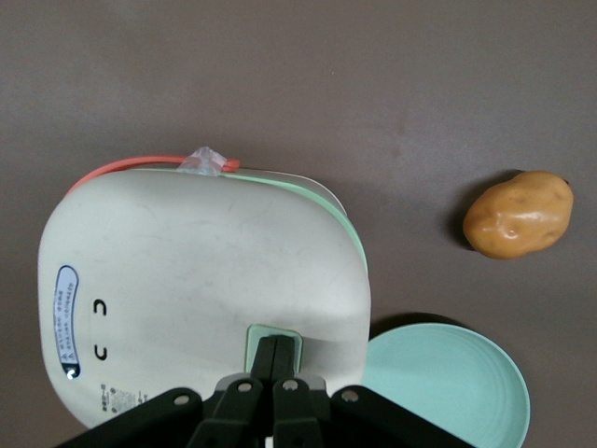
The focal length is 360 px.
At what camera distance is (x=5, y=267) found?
0.401m

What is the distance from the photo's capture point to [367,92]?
0.337 m

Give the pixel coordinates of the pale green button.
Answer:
[255, 338]

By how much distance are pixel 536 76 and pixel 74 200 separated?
14.92 inches

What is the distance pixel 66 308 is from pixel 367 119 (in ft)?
0.922

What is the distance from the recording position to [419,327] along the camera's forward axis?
357mm

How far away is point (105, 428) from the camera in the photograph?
3.53 inches

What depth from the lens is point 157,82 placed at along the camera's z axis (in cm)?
35.2

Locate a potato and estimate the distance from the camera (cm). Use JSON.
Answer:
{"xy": [518, 213], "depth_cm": 29.2}

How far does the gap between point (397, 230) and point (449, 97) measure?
132 mm

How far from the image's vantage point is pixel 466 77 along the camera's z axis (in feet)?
1.072

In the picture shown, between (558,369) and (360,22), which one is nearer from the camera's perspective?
(360,22)

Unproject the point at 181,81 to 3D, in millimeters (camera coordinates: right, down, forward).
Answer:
(-119, -140, 350)

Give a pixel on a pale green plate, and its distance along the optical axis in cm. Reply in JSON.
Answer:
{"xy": [447, 383], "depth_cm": 37.5}

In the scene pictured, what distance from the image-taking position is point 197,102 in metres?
0.352

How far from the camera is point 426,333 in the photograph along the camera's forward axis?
36.1cm

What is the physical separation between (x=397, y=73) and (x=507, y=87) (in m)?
0.100

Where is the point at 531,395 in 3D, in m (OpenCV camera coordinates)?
(0.240, 0.180, 0.374)

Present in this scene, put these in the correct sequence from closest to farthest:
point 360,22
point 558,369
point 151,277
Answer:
point 151,277, point 360,22, point 558,369
